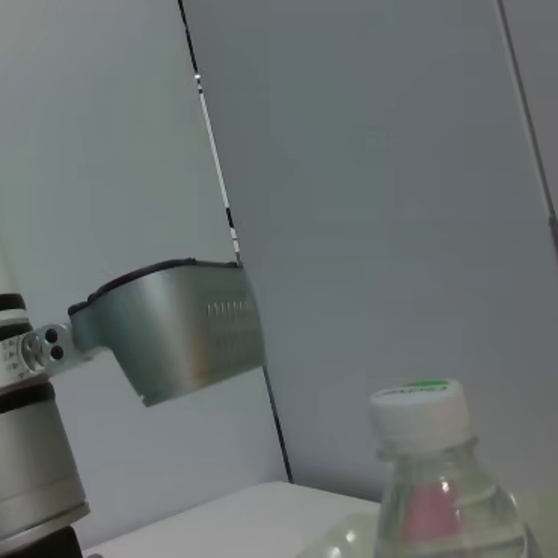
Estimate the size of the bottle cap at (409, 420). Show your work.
True span ~ 3.0 cm
Endpoints: (375, 429), (466, 406)
Span in pixels = sqrt((466 - 375)**2 + (429 - 406)**2) = 94 px
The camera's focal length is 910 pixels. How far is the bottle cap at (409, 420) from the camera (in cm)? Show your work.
Depth = focal length * true span / span in pixels = 910 * 3.0 / 94 = 29.0 cm
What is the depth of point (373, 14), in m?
0.692
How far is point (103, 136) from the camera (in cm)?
89.8
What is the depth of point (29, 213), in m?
0.858
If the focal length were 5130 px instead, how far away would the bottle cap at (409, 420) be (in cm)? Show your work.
Depth = focal length * true span / span in pixels = 5130 * 3.0 / 94 = 163.7 cm
